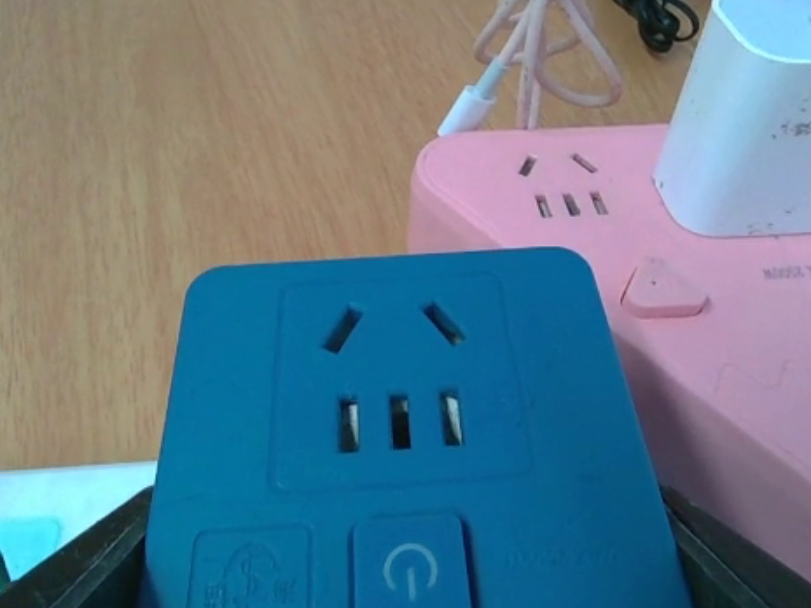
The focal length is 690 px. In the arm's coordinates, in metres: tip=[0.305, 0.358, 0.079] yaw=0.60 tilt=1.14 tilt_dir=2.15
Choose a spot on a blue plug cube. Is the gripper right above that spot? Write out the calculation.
Blue plug cube: pixel (411, 465)
Going straight down, the gripper lands at: (410, 526)
Offset right in the image ≈ -0.001 m
Offset up in the image ≈ 0.001 m
Image right, in the arm's axes = (cos(yaw), sin(yaw)) = (cos(0.60), sin(0.60)) = (0.825, 0.565)
Image up, in the arm's axes = (-sin(yaw), cos(yaw)) = (-0.565, 0.825)
Move = offset right * image right + offset up * image up = -0.001 * (0.825, 0.565) + 0.001 * (-0.565, 0.825) = (-0.001, 0.000) m
New position = tip + move = (0.305, 0.358) + (-0.001, 0.000) = (0.304, 0.358) m
Length of the move = sqrt((-0.001)^2 + 0.000^2) = 0.001 m
Lined up (within 0.02 m)? 0.001 < 0.02, so yes
